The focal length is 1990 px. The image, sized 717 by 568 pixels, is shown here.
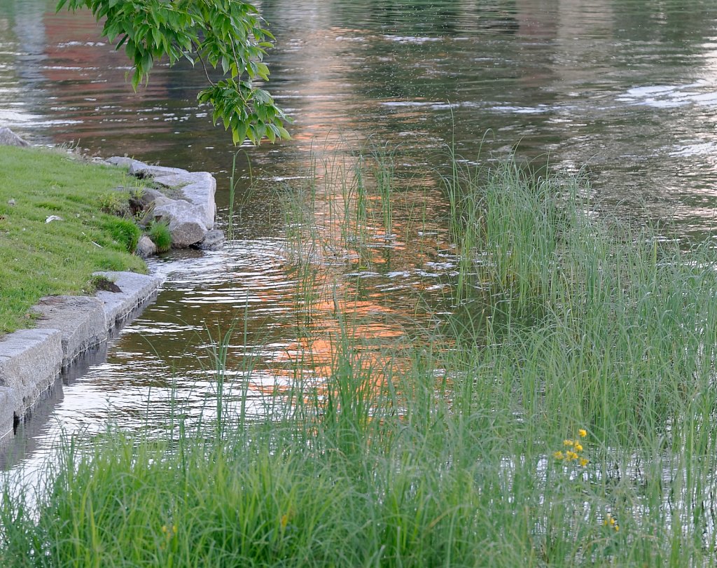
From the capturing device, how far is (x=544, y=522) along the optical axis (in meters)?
8.59

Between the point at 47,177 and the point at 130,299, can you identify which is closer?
the point at 130,299

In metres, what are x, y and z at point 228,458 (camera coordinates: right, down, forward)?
(-0.59, 0.79, 9.00)

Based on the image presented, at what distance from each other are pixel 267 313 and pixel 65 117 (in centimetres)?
2098

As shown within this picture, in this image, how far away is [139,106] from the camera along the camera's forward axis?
4047cm

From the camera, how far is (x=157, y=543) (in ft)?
24.3

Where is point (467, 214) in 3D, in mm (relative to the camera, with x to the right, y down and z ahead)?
(1232, -784, 22547)

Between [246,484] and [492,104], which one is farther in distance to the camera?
[492,104]

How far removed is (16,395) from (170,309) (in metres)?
4.74

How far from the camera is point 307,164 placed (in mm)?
28656

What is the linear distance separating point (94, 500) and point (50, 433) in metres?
4.51

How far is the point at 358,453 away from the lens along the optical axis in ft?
30.1

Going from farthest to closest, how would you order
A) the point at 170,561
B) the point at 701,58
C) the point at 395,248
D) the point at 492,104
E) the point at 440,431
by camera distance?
the point at 701,58 → the point at 492,104 → the point at 395,248 → the point at 440,431 → the point at 170,561

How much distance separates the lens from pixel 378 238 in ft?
70.4

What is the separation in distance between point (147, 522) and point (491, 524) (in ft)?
4.46

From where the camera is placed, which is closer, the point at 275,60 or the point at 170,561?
the point at 170,561

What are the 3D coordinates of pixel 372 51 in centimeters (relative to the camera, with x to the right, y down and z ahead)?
(39, -633, 5428)

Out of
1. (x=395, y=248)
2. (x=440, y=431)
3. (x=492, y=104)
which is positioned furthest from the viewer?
(x=492, y=104)

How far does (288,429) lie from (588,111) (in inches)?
1068

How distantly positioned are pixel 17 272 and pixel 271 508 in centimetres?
901

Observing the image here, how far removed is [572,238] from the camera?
15758 mm

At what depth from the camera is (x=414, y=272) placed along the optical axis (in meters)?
19.4

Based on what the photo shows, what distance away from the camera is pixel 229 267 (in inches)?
795
